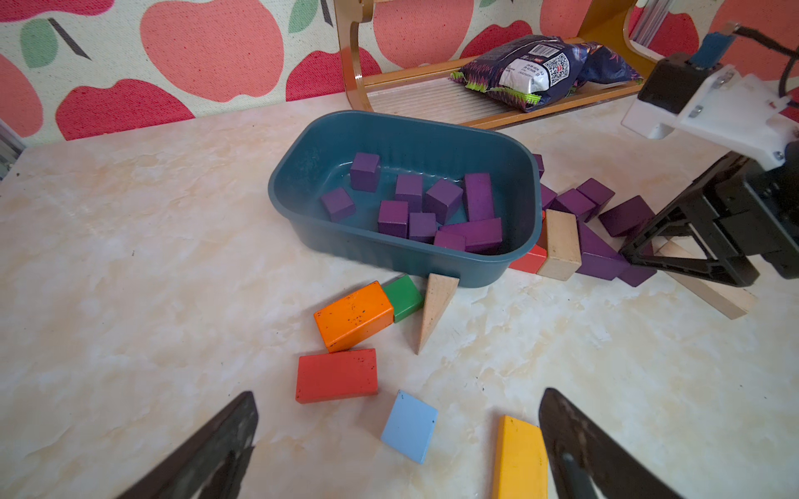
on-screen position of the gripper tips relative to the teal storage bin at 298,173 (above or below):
Below.
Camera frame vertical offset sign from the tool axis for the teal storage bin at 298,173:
Up.
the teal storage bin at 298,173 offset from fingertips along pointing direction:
23.4 cm.
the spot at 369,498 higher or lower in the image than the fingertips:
Lower.
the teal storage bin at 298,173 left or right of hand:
Left.
